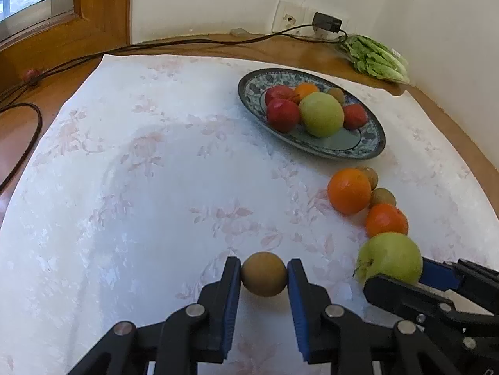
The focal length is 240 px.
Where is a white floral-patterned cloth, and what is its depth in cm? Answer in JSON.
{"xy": [152, 178], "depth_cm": 16.4}
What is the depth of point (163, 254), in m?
0.134
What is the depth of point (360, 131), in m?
0.262
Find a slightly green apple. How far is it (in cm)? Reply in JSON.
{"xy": [391, 254], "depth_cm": 12.2}
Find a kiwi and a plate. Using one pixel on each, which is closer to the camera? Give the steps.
Kiwi: pixel (263, 270), depth ≈ 11.1 cm
Plate: pixel (365, 143), depth ≈ 24.5 cm
Depths: 11.1 < 24.5
Closer to the camera: kiwi
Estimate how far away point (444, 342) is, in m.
0.070
